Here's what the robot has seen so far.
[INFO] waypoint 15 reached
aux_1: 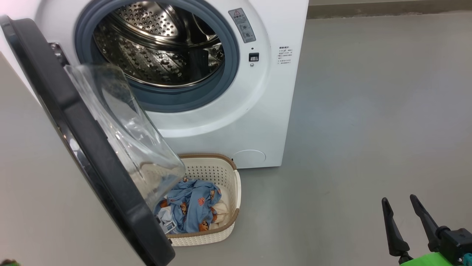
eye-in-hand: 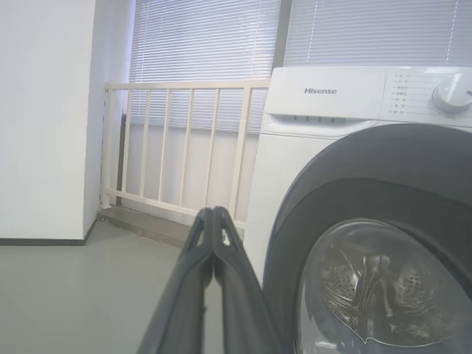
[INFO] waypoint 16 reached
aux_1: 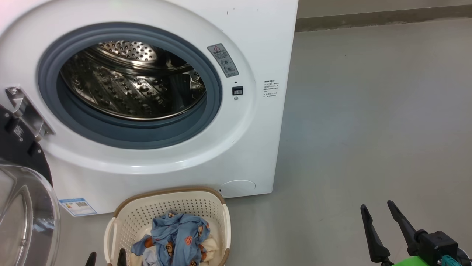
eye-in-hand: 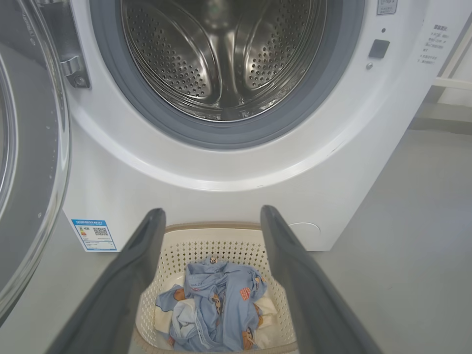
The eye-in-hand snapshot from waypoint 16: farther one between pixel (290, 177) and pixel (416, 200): pixel (416, 200)
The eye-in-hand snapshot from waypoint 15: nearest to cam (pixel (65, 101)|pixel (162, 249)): pixel (65, 101)
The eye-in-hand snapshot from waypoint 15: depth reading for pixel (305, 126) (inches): 17.1
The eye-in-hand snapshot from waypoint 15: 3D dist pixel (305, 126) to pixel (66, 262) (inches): 49.2
